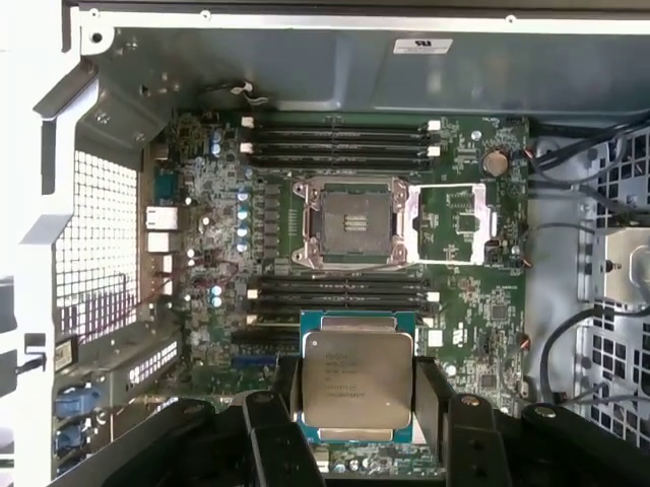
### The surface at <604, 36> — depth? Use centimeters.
19

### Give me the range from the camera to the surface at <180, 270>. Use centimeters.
33

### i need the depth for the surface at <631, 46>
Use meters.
0.21

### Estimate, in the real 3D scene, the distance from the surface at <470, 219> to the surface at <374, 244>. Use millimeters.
84

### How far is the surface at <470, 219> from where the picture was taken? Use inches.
13

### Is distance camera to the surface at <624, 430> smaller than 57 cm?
yes

